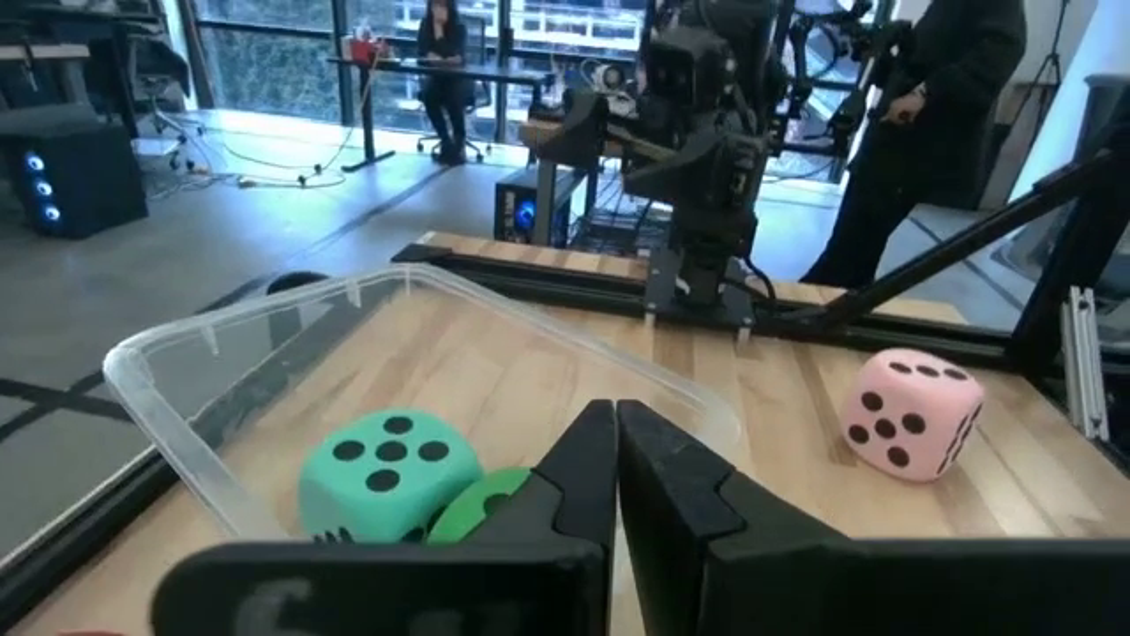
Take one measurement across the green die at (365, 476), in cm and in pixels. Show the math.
Physical span ≈ 9.4 cm
Opposite edges: (301, 476), (481, 476)
Span in the image = 481 − 301 = 180 px
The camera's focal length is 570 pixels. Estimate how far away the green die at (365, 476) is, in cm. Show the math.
Distance = focal length × physical span ÷ span in the image = 570 × 9.4 ÷ 180 = 29.8 cm
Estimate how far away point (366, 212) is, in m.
3.562
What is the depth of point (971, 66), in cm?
150.1
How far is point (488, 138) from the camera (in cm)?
461.9
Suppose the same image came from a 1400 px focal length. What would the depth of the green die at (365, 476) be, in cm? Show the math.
Distance = focal length × physical span ÷ span in the image = 1400 × 9.4 ÷ 180 = 73.1 cm
